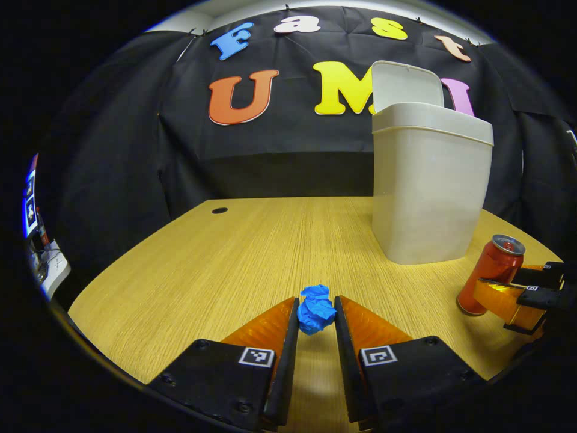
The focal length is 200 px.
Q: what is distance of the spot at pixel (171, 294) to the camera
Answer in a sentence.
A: Its depth is about 22.9 cm.
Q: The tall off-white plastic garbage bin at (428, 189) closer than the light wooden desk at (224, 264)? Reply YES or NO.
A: YES
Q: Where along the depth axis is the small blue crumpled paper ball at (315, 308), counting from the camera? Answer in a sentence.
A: I'd estimate 11.7 cm.
